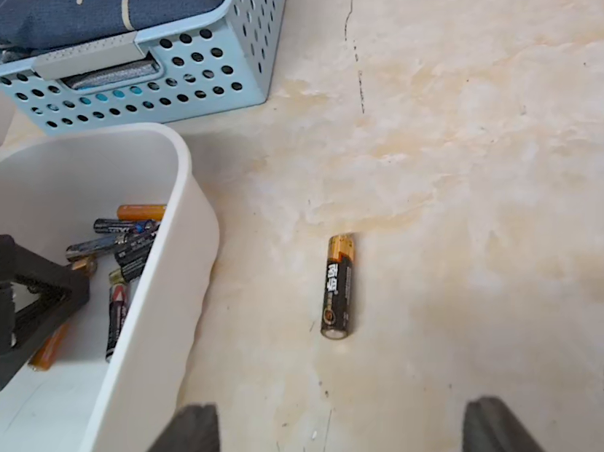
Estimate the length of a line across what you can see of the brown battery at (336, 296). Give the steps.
Physical span ≈ 5.2 cm
Edge pixels: (335, 339), (339, 234)
Span in the image = √((339 − 335)² + (339 − 234)²) = 105 px
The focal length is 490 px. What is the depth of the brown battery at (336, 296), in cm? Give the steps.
Distance from the camera = focal length × physical span ÷ span in the image = 490 × 5.2 ÷ 105 = 24.3 cm
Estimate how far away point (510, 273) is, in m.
0.242
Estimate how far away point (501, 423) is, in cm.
8.4
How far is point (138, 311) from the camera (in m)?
0.217
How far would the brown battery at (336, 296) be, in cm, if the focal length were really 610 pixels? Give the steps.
Distance from the camera = focal length × physical span ÷ span in the image = 610 × 5.2 ÷ 105 = 30.2 cm
